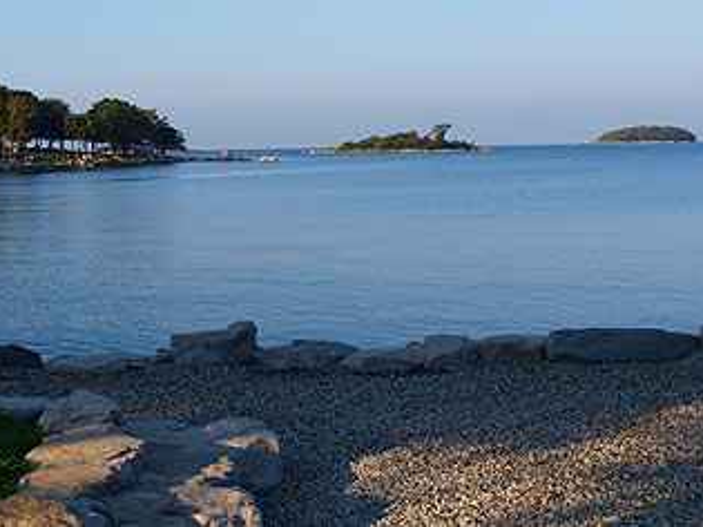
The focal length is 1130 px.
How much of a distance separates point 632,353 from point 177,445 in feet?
21.8

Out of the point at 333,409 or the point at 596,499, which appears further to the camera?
the point at 333,409

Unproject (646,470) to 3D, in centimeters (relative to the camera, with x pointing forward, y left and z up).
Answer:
(851, -216, -152)

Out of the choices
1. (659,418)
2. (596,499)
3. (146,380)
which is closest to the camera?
(596,499)

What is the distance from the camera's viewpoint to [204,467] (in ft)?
26.5

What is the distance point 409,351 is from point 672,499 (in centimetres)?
616

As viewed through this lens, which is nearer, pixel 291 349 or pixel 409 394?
pixel 409 394

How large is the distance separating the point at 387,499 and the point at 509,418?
2.72 meters

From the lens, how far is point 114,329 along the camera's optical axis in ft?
62.6

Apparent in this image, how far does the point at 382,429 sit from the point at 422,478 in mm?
1704

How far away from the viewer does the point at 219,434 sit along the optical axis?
9176mm

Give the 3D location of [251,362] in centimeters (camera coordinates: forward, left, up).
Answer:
(1397, 124, -123)

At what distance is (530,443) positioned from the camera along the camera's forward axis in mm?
9404

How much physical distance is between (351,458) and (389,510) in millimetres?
1446

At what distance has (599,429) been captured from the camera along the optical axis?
9.91 metres

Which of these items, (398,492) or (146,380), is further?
(146,380)

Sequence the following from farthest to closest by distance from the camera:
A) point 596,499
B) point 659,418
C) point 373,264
point 373,264 → point 659,418 → point 596,499

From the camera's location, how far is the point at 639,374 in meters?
12.6

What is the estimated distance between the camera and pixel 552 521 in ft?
24.1

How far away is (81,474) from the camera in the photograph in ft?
24.4

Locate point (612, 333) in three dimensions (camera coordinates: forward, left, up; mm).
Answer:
(13786, -3109, -840)

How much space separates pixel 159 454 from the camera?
8494 mm

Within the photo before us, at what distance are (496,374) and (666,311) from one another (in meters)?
8.48
